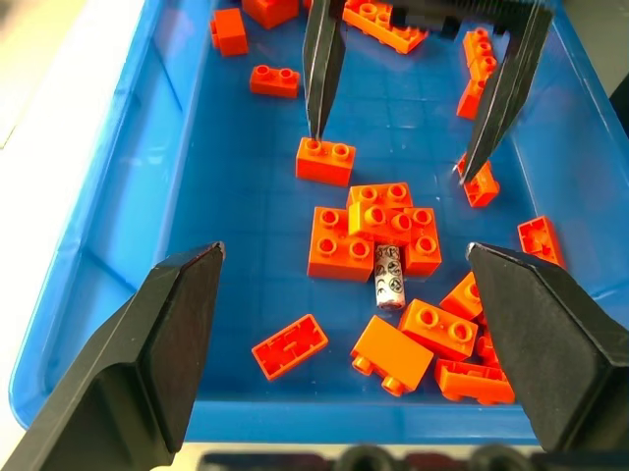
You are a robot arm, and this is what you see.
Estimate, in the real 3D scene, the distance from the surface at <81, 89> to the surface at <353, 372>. ~23.6 centimetres
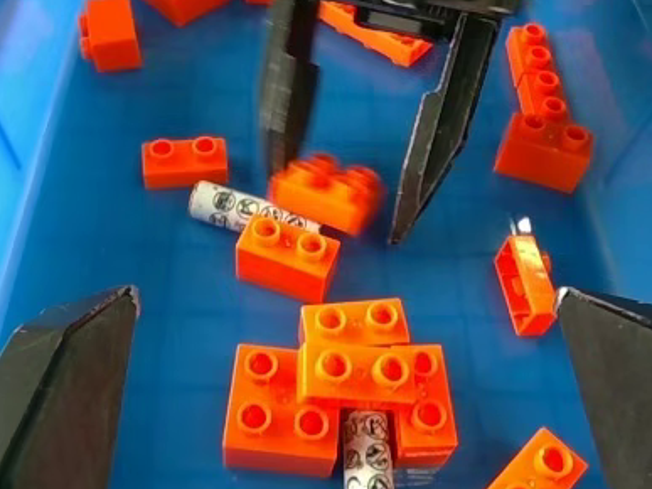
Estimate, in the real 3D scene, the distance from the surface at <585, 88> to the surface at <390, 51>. ~7.8 centimetres
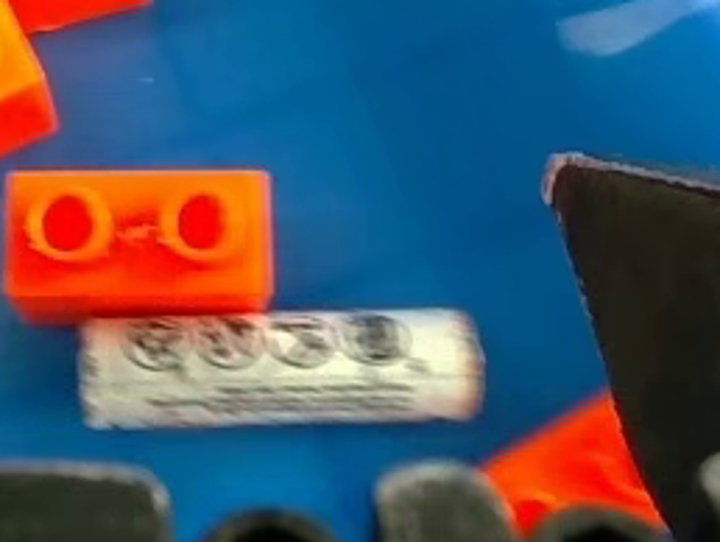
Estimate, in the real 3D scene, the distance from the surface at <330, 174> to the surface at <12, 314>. ~4.6 centimetres
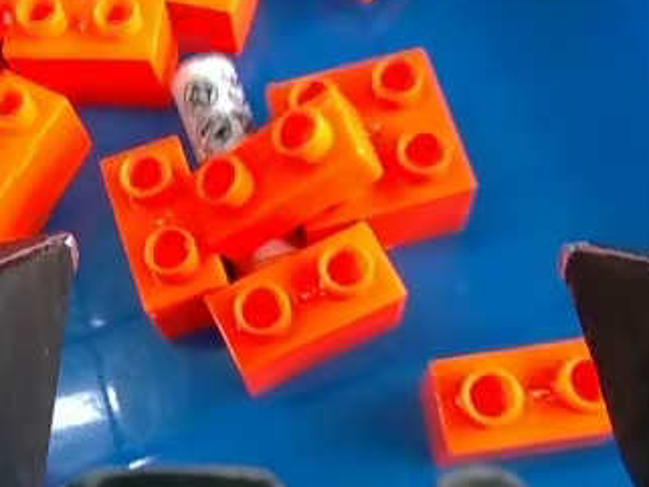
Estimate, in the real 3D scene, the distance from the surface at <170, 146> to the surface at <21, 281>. ~6.8 centimetres
